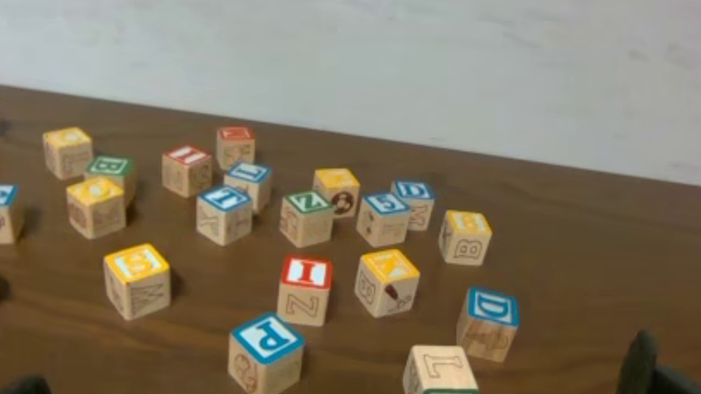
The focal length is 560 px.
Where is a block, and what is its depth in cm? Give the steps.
Pixel: (266, 343)
Edge pixels: (238, 328), (293, 383)
Apparent size = √((293 − 238)² + (383 − 328)²) = 78 px
Real size ≈ 4.2 cm
Distance = focal length × real size ÷ apparent size = 560 × 4.2 ÷ 78 = 30.2 cm
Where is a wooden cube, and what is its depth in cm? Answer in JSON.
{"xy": [438, 381], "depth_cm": 28.6}
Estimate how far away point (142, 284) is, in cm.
32.7
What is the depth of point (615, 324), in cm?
39.7
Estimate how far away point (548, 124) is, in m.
0.606
